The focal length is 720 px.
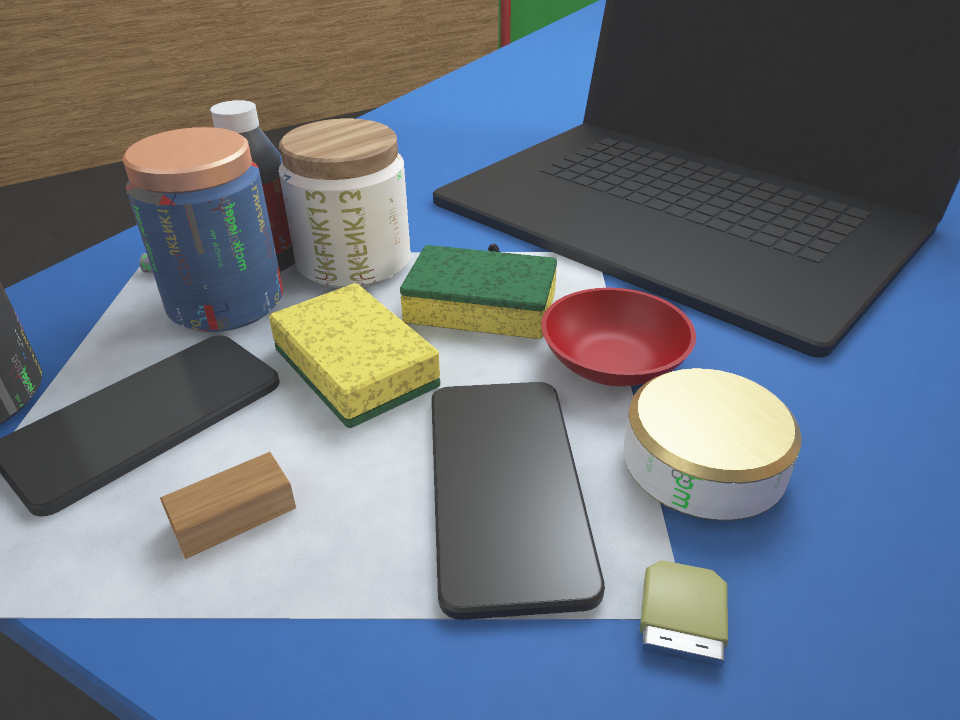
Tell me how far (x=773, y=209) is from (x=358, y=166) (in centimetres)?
35.0

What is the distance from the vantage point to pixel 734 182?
654 millimetres

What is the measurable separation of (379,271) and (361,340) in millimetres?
107

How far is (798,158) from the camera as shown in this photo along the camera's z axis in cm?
64.8

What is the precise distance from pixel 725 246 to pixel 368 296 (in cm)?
27.9

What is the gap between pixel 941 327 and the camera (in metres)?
0.490

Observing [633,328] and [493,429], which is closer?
[493,429]

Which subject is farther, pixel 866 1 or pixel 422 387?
pixel 866 1

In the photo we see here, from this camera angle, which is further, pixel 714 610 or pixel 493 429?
pixel 493 429

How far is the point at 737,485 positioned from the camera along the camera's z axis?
33.8 centimetres

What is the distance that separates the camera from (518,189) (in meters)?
0.645

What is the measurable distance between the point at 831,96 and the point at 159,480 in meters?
0.598

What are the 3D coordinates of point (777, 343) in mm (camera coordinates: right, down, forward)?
(196, -11, 477)

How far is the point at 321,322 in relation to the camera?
45.0 cm

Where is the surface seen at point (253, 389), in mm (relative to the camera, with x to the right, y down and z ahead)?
(-134, 17, 429)

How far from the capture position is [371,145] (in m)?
0.492

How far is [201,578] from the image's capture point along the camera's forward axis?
0.333 m
